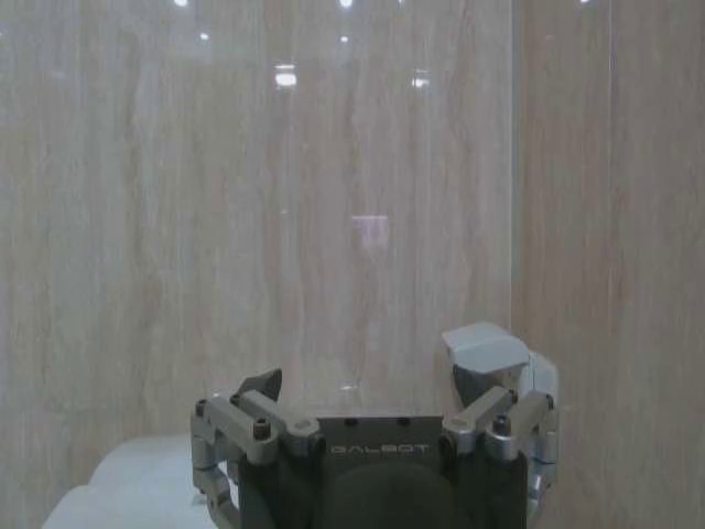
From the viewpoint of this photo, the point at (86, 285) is 63.8 cm away.
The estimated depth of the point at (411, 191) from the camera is 66.7 cm.
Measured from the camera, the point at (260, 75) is 66.0 cm away.
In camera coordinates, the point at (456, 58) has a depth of 67.2 cm.
